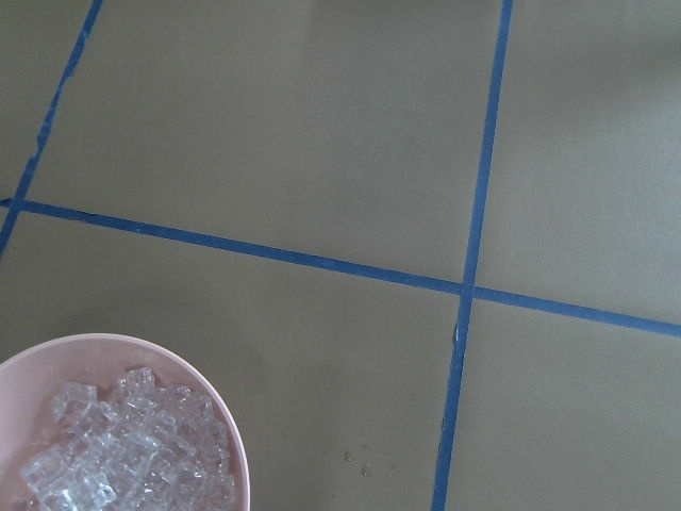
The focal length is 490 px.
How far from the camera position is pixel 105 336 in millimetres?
315

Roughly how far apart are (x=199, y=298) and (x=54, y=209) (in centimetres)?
15.6

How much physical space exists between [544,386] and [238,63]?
40.1 centimetres

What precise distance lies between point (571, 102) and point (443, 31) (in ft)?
0.47

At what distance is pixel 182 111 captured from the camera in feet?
1.51

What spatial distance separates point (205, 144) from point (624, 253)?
0.39 meters

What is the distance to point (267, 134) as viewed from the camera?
0.46 meters

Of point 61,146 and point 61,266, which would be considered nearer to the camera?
point 61,266

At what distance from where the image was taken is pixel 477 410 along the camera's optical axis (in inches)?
15.56

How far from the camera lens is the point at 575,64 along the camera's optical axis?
478 mm

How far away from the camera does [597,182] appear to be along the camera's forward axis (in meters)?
0.45

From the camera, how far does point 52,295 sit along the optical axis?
1.366ft

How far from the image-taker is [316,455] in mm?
386

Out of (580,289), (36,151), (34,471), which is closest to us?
(34,471)

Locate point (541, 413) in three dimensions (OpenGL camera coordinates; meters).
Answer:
(0.160, -0.128, -0.395)

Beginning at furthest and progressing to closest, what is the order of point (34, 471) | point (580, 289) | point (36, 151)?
point (36, 151) → point (580, 289) → point (34, 471)

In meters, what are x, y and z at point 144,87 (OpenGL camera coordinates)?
(-0.188, 0.158, -0.467)

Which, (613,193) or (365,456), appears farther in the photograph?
(613,193)

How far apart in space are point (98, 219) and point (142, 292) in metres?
0.08

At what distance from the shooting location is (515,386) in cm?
40.0

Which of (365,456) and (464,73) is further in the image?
(464,73)

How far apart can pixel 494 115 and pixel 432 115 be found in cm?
5.8

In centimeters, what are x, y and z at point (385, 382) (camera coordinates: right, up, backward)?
(3.6, -10.5, -40.0)
